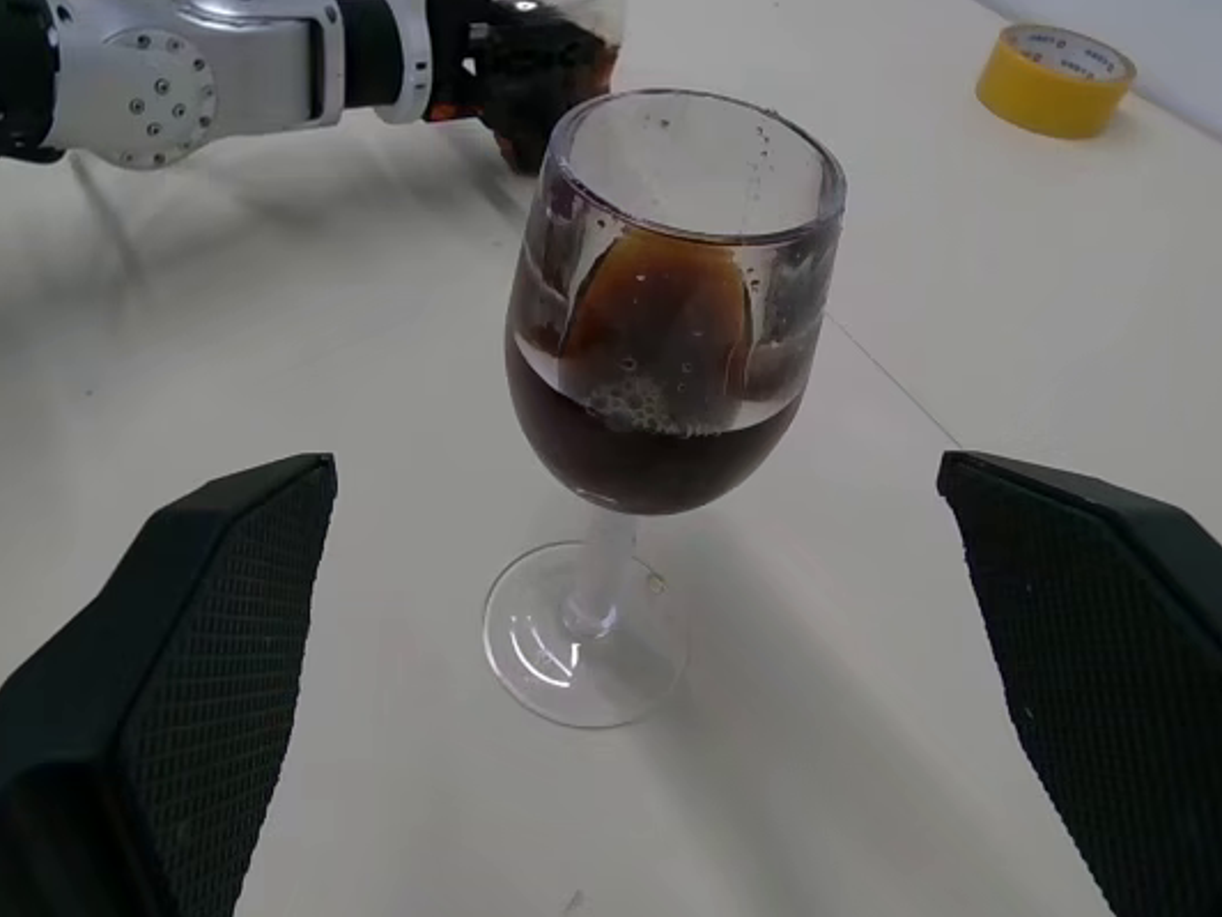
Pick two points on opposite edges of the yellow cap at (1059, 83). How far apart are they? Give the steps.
Physical size ~ 8.3 cm
Opposite edges: (990, 54), (1114, 107)
Size in the image = sqrt((1114 - 990)**2 + (107 - 54)**2) = 135 px
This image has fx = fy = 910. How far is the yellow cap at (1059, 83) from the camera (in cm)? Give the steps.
Distance = focal length * physical size / size in the image = 910 * 8.3 / 135 = 55.9 cm
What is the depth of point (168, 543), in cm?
7.4
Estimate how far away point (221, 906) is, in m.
0.070
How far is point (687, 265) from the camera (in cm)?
17.2
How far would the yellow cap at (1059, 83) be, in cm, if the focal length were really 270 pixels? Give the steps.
Distance = focal length * physical size / size in the image = 270 * 8.3 / 135 = 16.6 cm
